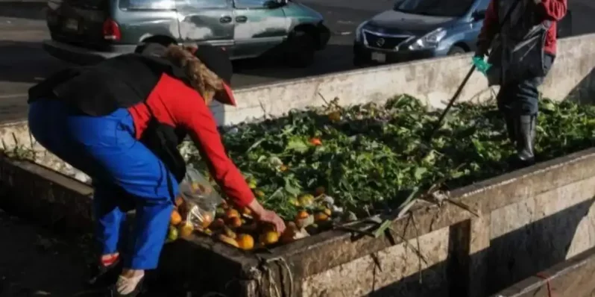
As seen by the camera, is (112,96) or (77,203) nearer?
(112,96)

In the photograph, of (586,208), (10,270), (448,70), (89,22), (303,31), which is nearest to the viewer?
(10,270)

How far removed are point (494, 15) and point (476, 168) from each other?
142 centimetres

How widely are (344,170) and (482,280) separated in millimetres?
1438

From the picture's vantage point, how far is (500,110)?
7617 mm

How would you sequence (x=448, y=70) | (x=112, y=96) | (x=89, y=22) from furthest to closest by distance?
(x=89, y=22) → (x=448, y=70) → (x=112, y=96)

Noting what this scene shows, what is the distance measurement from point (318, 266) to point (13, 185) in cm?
261

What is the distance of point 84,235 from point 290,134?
8.14 ft

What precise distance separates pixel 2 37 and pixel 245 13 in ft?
22.6

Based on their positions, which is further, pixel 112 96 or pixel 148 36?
pixel 148 36

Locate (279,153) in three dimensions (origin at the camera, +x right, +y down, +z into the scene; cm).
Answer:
(-15, 4, 724)

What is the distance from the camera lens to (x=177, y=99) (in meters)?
4.37

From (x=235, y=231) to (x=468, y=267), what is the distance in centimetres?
141

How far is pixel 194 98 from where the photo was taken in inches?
173

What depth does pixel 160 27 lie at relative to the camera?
13.5m

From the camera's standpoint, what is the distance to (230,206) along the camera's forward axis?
5.33 meters

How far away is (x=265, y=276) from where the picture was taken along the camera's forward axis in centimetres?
433

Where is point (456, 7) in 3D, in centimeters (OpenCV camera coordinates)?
(261, -232, 1488)

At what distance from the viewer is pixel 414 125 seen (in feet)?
28.0

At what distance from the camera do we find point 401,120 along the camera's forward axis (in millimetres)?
8672

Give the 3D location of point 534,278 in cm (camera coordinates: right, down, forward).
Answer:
(113, 62, 431)

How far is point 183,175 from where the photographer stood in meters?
4.77

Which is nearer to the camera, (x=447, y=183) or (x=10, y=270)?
(x=10, y=270)
